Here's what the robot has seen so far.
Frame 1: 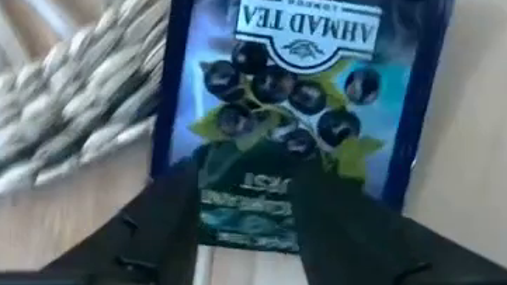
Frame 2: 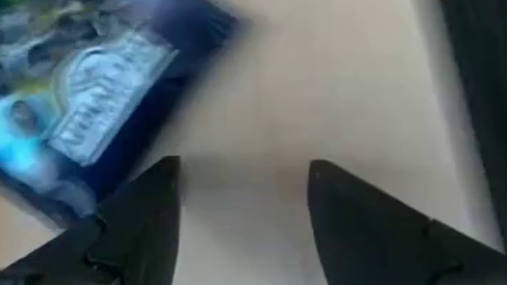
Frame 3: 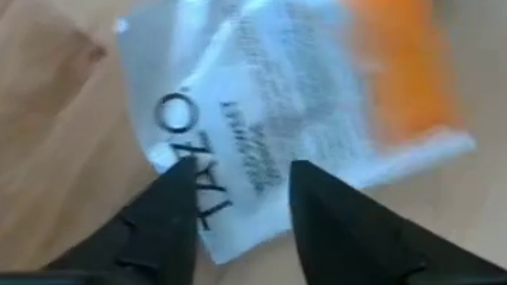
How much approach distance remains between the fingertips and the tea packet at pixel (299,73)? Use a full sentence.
Ignoring sideways offset, the tea packet at pixel (299,73) is ahead of the fingertips along the gripper's axis by 1.7 centimeters.
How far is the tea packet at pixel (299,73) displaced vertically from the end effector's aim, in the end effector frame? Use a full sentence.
The tool-frame vertical offset from the gripper line to the tea packet at pixel (299,73) comes out to 2.3 centimeters up.
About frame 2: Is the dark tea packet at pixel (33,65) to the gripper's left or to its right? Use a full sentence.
In the photo, the dark tea packet at pixel (33,65) is found to the left of the gripper.
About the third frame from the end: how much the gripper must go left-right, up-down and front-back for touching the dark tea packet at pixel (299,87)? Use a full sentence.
In gripper coordinates, the offset from the fingertips to the dark tea packet at pixel (299,87) is 1.0 centimeters right, 2.4 centimeters up and 0.1 centimeters forward.
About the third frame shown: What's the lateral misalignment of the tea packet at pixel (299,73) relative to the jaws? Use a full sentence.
In the left-right direction, the tea packet at pixel (299,73) is displaced from the claw by 1.3 centimeters right.
